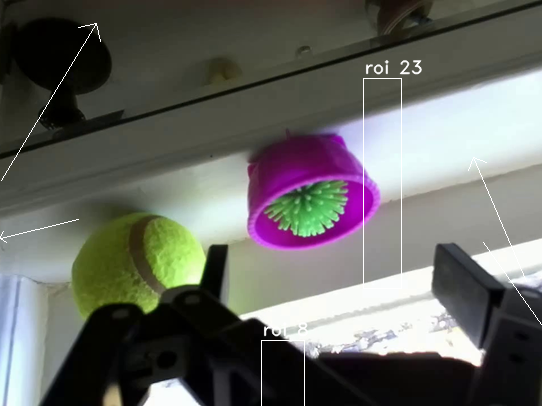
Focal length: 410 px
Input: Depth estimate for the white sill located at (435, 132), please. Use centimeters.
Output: That's 20.8 centimetres.
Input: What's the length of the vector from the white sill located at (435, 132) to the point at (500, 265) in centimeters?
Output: That's roughly 9.5 centimetres.
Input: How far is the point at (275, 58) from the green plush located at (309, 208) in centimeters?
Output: It comes to 38.7 centimetres.
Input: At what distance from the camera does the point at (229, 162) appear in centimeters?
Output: Around 19.5 centimetres.
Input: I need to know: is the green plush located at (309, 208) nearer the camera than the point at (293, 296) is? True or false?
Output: True.
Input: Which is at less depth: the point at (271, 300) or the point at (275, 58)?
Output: Closer: the point at (271, 300)
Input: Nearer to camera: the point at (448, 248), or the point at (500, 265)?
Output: The nearer one is the point at (448, 248).
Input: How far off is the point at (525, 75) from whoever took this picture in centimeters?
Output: It's 18.9 centimetres away.
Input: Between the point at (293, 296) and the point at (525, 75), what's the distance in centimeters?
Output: About 15.7 centimetres, straight-line.
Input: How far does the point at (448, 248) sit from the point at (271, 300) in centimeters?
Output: Roughly 11.3 centimetres.
